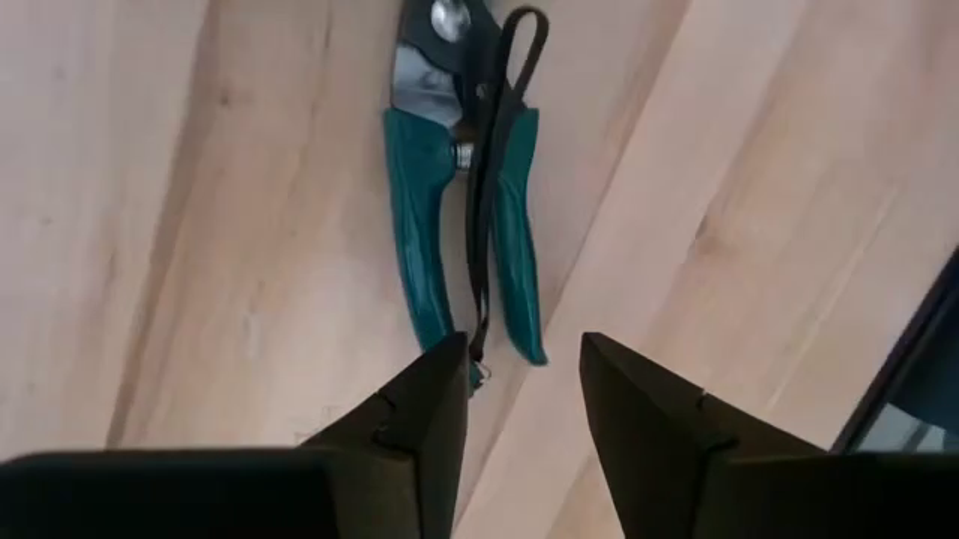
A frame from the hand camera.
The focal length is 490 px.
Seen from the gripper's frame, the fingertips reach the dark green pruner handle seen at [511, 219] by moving zero centimetres left, two centimetres up and six centimetres forward.
